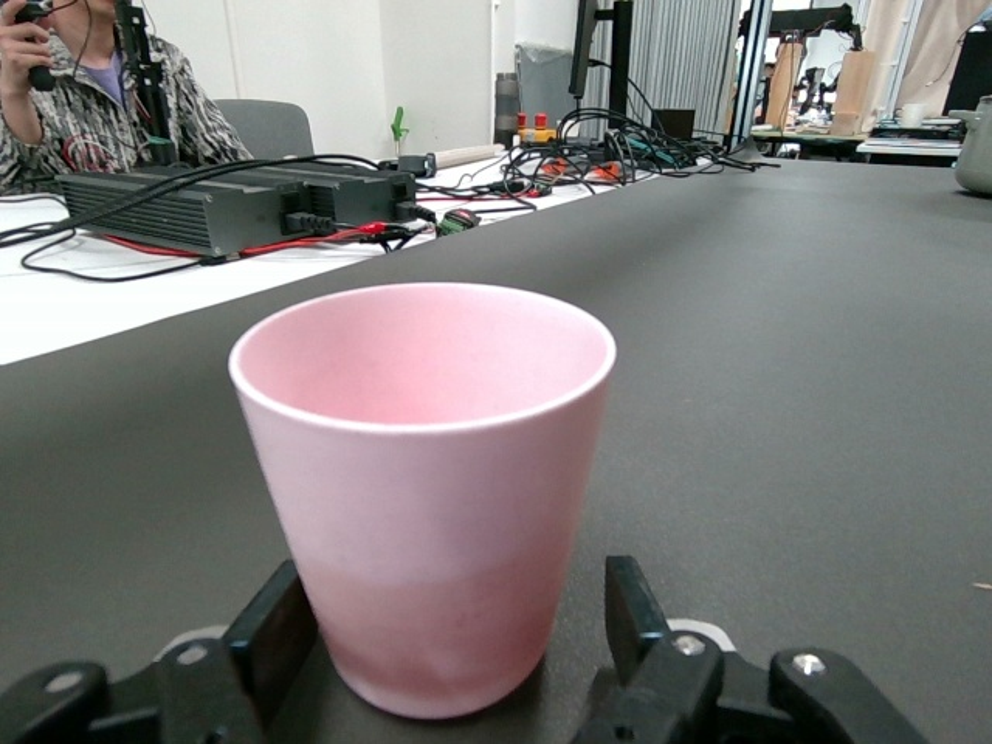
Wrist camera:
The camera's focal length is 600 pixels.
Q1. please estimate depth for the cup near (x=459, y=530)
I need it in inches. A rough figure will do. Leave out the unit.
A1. 4

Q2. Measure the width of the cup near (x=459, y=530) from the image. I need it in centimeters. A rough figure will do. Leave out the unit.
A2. 6

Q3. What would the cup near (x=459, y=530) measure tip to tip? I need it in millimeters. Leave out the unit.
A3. 98

